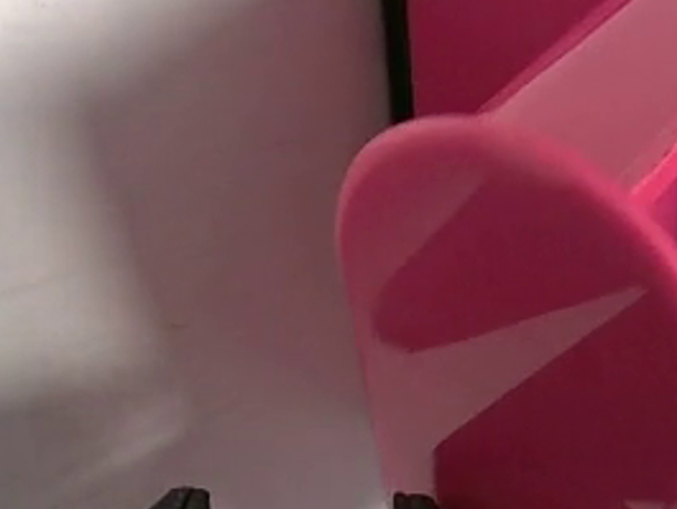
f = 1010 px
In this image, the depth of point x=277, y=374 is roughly 23 centimeters.
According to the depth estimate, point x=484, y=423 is 12 centimeters from the camera.
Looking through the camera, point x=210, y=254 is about 20 centimeters away.
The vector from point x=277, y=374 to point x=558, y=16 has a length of 10 centimeters.
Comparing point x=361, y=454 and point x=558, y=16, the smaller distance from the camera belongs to point x=558, y=16.
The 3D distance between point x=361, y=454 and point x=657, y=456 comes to 17 centimeters.
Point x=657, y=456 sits 11 centimeters from the camera.
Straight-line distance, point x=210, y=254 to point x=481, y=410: 9 centimeters.
